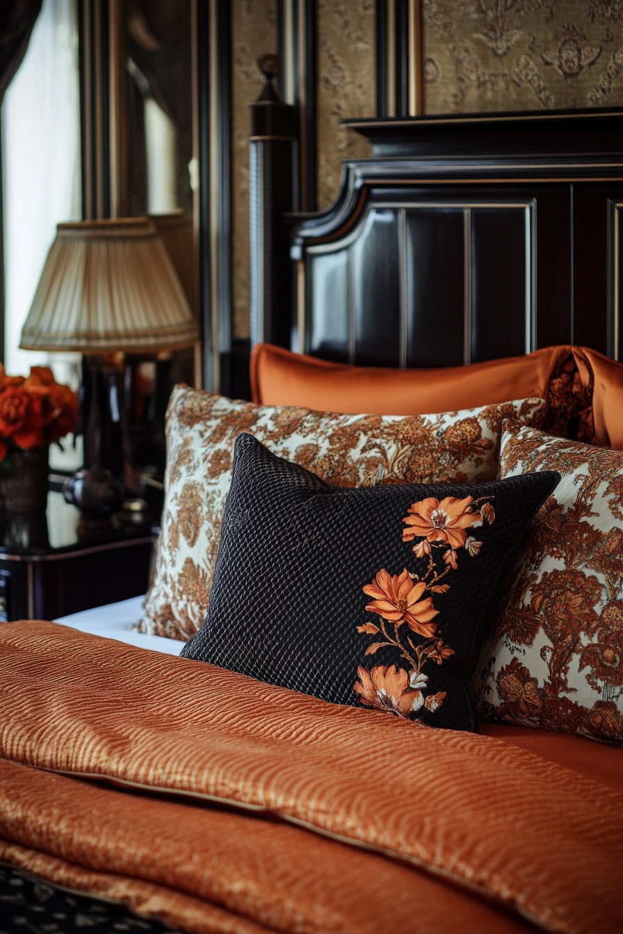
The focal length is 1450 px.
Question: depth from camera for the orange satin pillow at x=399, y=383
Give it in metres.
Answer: I'd estimate 2.551 metres.

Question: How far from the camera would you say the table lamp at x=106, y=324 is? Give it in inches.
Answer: The depth is 118.2 inches.

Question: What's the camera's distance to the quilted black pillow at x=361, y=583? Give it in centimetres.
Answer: It's 197.7 centimetres away.

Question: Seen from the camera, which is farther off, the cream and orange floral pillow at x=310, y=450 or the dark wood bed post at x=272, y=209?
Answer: The dark wood bed post, I'd say.

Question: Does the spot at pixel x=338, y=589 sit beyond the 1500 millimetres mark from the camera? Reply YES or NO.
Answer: YES

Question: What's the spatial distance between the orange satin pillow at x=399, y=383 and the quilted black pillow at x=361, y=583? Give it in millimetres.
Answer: ~656 millimetres

